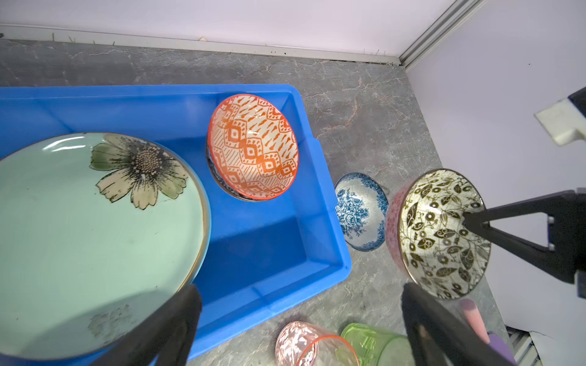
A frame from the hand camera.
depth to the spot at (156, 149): 24.1 cm
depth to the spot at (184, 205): 24.4 cm
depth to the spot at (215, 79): 35.1 cm
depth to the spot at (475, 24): 46.4 cm
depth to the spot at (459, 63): 49.5 cm
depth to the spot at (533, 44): 40.0 cm
